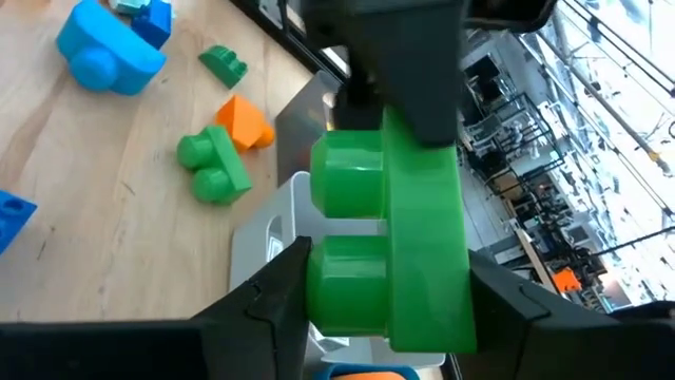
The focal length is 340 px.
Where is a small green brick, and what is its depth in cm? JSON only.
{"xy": [207, 153], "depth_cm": 28.1}
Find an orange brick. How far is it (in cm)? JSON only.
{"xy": [239, 116], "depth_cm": 32.8}
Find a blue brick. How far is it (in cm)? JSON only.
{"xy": [17, 209], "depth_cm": 16.6}
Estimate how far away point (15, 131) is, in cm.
19.9
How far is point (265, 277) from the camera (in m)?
0.076
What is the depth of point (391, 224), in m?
0.082
